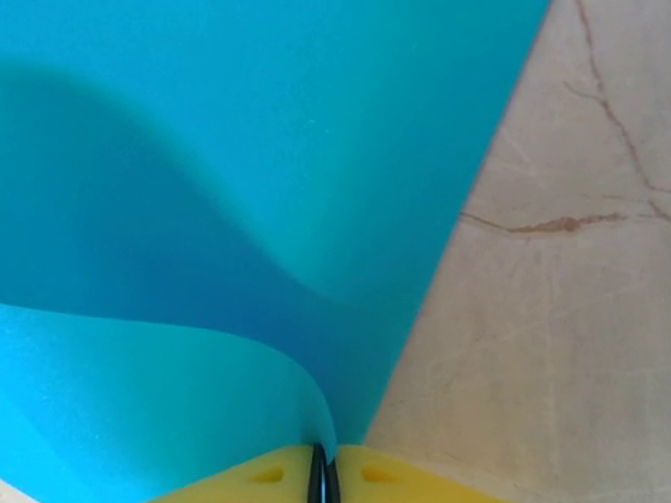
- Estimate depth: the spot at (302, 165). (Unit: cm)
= 8.1
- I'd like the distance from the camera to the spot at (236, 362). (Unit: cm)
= 10.0
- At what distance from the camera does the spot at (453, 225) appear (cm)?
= 7.6
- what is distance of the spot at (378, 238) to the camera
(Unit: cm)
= 8.1
